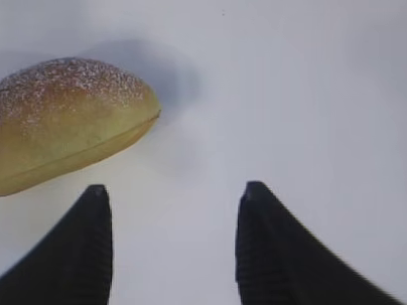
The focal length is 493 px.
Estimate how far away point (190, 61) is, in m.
0.322
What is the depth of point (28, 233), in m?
0.303
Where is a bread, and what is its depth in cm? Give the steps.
Position in the image: (52, 126)
Opposite edges: (28, 68), (68, 172)
Size in pixels = sqrt((68 - 28)^2 + (172 - 68)^2) = 111 px
True size ≈ 5.9 cm
Distance from the camera = focal length * true size / size in pixels = 493 * 5.9 / 111 = 26.2 cm
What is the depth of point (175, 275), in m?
0.309
